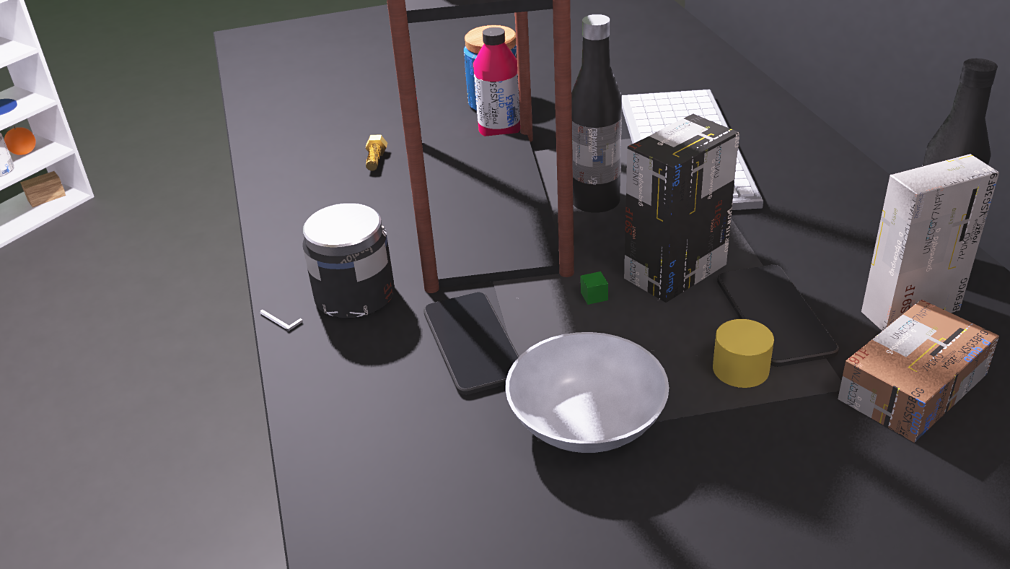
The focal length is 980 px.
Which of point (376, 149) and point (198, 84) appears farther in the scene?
point (198, 84)

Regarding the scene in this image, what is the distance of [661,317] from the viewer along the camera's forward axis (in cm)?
101.6

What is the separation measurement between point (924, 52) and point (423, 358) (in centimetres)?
80.5

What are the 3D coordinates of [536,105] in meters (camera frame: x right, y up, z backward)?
(0.046, 0.261, -1.422)

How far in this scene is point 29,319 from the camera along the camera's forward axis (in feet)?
7.284

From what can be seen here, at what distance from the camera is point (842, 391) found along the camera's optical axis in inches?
35.33

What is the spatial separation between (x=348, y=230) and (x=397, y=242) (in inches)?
6.09

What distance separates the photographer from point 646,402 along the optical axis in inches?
35.10

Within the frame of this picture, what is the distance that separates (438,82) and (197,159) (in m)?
1.501

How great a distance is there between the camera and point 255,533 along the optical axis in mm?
1692

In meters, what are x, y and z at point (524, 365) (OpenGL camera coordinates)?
(0.019, -0.075, -0.913)

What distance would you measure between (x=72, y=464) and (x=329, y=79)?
0.913 m

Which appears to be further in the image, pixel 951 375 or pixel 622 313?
pixel 622 313

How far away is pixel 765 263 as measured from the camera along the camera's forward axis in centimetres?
108.3

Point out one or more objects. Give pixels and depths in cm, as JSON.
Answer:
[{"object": "block", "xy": [594, 287], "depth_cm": 102.8}, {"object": "bottle", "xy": [596, 123], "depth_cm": 111.0}]

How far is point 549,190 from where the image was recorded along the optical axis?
1228mm

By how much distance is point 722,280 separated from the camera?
1.047 m
